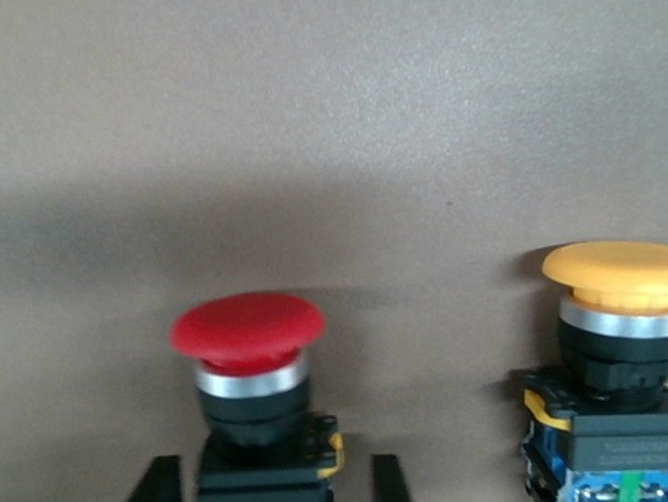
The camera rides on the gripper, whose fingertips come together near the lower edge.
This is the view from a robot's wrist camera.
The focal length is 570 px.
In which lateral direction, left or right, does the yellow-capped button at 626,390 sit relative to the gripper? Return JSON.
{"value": "right"}

